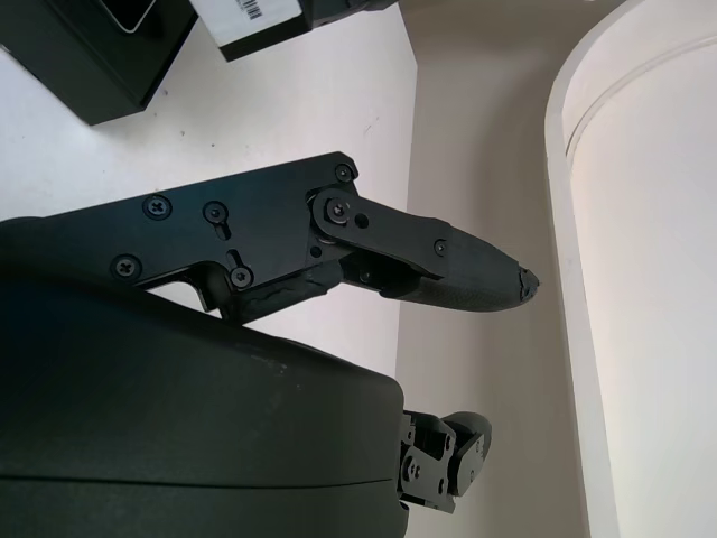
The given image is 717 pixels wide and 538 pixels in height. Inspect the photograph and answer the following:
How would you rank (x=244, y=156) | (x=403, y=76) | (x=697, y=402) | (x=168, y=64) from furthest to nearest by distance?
(x=403, y=76), (x=697, y=402), (x=244, y=156), (x=168, y=64)

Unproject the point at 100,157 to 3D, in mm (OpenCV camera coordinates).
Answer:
(-144, -60, 234)

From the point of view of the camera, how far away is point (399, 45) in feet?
2.639

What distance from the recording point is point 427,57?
1052mm

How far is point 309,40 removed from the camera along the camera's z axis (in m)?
0.464

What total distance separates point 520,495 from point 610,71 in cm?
79.5

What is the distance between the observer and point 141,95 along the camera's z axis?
20.9 cm

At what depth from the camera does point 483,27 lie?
40.92 inches

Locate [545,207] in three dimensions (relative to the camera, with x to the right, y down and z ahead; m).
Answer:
(0.322, -0.113, 0.798)

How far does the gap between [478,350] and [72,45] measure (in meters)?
0.667

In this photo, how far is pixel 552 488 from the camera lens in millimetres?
623

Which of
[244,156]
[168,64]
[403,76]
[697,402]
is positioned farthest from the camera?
[403,76]

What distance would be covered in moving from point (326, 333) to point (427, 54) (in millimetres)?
839

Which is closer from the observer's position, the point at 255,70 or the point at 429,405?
the point at 255,70

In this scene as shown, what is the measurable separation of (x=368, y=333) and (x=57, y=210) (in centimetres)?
45.6

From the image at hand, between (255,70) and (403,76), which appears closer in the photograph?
(255,70)

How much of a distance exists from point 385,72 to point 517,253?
1.258 feet

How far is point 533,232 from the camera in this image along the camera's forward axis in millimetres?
787

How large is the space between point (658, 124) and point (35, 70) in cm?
93.3

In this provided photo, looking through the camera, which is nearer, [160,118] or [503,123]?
[160,118]

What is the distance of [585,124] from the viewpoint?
2.792 feet

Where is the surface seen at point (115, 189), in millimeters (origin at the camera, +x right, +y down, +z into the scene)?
(-140, -44, 243)

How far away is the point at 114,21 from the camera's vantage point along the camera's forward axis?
0.193m
